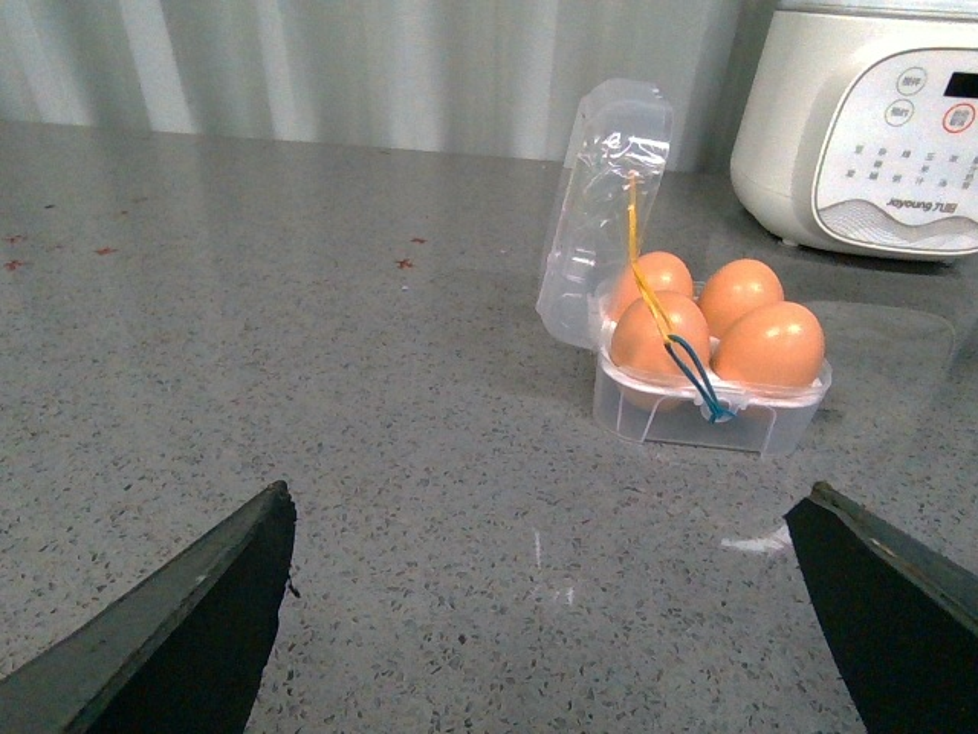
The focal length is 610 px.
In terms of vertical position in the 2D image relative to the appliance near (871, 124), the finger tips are further down.
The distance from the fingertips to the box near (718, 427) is 18 centimeters.
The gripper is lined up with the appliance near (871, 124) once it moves 25 centimeters to the right and 1 centimeter up.
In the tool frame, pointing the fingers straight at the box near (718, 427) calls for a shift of 9 centimeters to the right and 8 centimeters down.
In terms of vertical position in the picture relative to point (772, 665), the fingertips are further up.
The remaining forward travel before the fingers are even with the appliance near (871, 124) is 36 centimeters.
